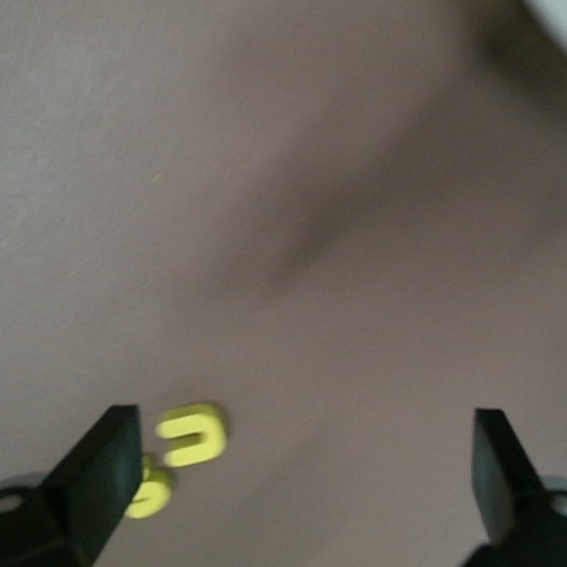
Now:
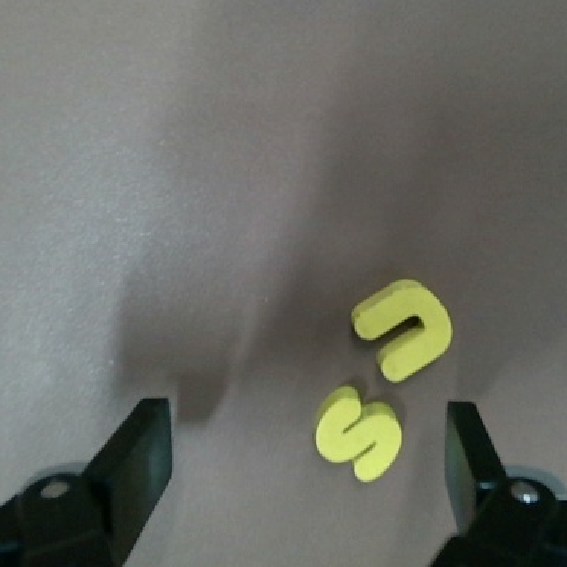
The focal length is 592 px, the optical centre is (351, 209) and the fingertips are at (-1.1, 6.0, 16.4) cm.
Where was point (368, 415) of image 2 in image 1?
[149, 479]
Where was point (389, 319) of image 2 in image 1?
[183, 429]
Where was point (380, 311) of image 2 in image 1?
[179, 423]
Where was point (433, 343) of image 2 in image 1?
[206, 451]
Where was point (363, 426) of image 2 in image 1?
[143, 486]
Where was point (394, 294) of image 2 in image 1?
[193, 415]
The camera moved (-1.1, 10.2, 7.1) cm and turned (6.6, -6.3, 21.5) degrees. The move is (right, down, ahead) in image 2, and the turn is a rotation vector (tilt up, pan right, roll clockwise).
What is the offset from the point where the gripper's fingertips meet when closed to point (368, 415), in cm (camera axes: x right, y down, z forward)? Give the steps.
Same point in image 1: (149, 479)
Lens distortion: small
Corrected for the turn = (149, 479) rotated by (-6.6, 6.3, -21.5) degrees = (336, 605)
Parallax in y = 605 − 415 = 190 px
Pixels from centre = 605 − 209 = 396 px
Depth = (focal length × move down − pixels from centre × move ahead) ÷ parallax = (592 × 10.2 − 396 × 7.1) ÷ 190 = (6038.4 − 2811.6) ÷ 190 = 3226.8 ÷ 190 = 17.0 cm
Right of the camera = (x − centre x) × depth ÷ focal length = (368 − 351) × 17.0 ÷ 592 = 0.5 cm
Down from the camera = (y − centre y) × depth ÷ focal length = (415 − 209) × 17.0 ÷ 592 = 5.9 cm
From the fingertips = (right, down, depth) − fingertips = (0.5, 5.9, 17.0) − (-1.1, 6.0, 16.4) = (1.6, -0.1, 0.6) cm
Would the fingertips close on that exact spot? maybe
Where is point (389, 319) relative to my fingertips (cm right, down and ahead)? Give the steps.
Same point in image 1: (183, 429)
Lens distortion: small
Corrected for the turn = (183, 429) rotated by (-6.6, 6.3, -21.5) degrees = (350, 541)
Parallax in y = 541 − 319 = 222 px
Pixels from centre = 541 − 209 = 332 px
Depth = (focal length × move down − pixels from centre × move ahead) ÷ parallax = (592 × 10.2 − 332 × 7.1) ÷ 222 = (6038.4 − 2357.2) ÷ 222 = 3681.2 ÷ 222 = 16.6 cm
Right of the camera = (x − centre x) × depth ÷ focal length = (389 − 351) × 16.6 ÷ 592 = 1.1 cm
Down from the camera = (y − centre y) × depth ÷ focal length = (319 − 209) × 16.6 ÷ 592 = 3.1 cm
From the fingertips = (right, down, depth) − fingertips = (1.1, 3.1, 16.6) − (-1.1, 6.0, 16.4) = (2.2, -2.9, 0.2) cm
Would the fingertips close on that exact spot? no
